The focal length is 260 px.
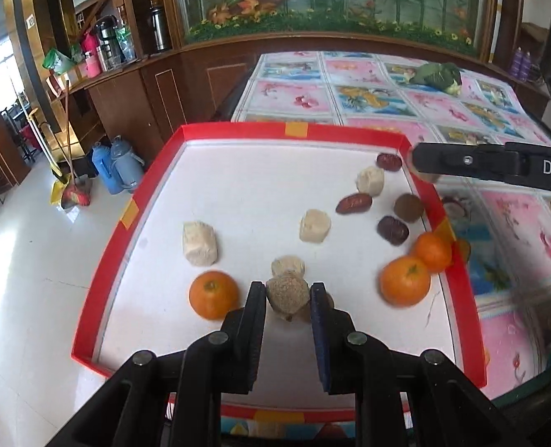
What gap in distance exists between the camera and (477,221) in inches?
7.85

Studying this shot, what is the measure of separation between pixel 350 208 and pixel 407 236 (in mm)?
52

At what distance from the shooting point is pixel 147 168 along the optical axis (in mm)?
1494

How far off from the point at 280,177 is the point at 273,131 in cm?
6.3

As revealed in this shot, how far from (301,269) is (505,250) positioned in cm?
20.7

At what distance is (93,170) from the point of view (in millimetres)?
1553

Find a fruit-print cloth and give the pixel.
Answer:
(510, 207)

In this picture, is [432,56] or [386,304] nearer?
[386,304]

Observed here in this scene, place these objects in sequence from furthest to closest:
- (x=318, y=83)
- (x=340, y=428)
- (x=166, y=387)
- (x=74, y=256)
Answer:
(x=74, y=256), (x=318, y=83), (x=340, y=428), (x=166, y=387)

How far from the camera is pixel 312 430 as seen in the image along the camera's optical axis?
0.112 m

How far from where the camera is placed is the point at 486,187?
0.750ft

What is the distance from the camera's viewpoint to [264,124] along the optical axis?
0.261 meters

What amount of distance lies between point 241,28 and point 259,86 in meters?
0.992

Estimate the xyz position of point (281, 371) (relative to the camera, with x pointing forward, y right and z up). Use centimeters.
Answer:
(13.3, 0.3, -8.7)

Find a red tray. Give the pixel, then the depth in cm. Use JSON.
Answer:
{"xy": [344, 134], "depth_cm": 26.0}

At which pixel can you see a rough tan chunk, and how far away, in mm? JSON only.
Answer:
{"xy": [287, 294], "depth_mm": 117}

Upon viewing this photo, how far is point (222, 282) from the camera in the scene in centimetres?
14.4

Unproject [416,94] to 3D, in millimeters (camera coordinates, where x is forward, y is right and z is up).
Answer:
(405, 278, 259)

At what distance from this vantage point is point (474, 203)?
0.703ft

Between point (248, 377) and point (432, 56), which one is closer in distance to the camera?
point (248, 377)

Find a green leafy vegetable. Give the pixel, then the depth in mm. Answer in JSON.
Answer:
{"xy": [436, 76], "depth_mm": 411}
